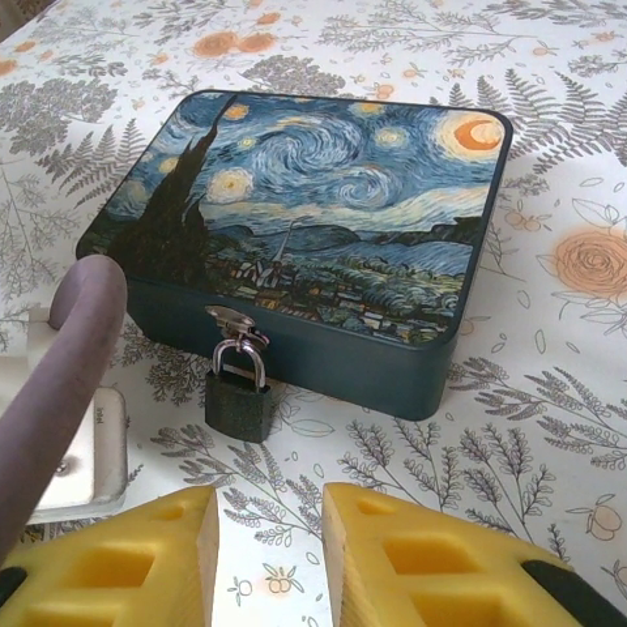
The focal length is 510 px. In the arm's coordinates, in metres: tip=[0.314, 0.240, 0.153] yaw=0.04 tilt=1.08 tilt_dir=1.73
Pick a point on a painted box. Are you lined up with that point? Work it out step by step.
Painted box: at (338, 209)
Spot straight below the gripper: (344, 599)
Gap right in the picture ≈ 0.019 m
Gap up in the picture ≈ 0.134 m
Picture right, in the arm's axes = (cos(yaw), sin(yaw)) = (cos(0.04), sin(0.04)) = (0.999, 0.040)
Picture up, in the arm's axes = (-sin(yaw), cos(yaw)) = (-0.040, 0.999)
Move = gap right × picture right + gap up × picture up = 0.019 × (0.999, 0.040) + 0.134 × (-0.040, 0.999) = (0.014, 0.135) m
Goal = tip + move = (0.314, 0.240) + (0.014, 0.135) = (0.328, 0.375) m
Length of the move = √(0.014² + 0.135²) = 0.136 m
Lined up (within 0.02 m)? 0.136 ≥ 0.02, so no
